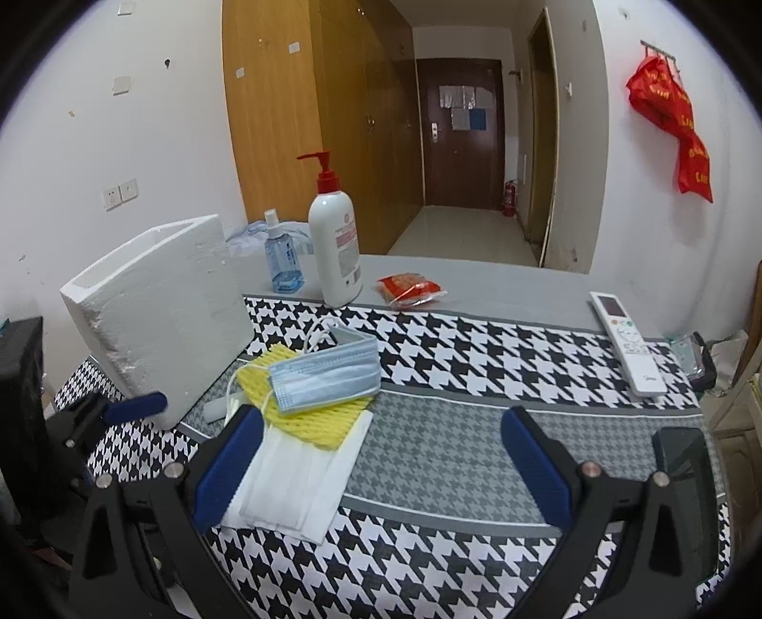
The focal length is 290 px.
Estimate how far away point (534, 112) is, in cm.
173.5
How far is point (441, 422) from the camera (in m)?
0.227
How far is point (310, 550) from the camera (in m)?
0.147
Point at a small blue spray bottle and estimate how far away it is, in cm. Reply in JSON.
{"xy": [286, 276], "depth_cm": 42.0}
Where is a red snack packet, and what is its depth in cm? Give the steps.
Pixel: (403, 291)
Edges: (382, 294), (437, 284)
Size in the image = sqrt((437 - 382)^2 + (294 - 284)^2) = 56 px
Actual size: about 7.4 cm
Distance from the camera = focal length * actual size / size in the image = 290 * 7.4 / 56 = 38.3 cm
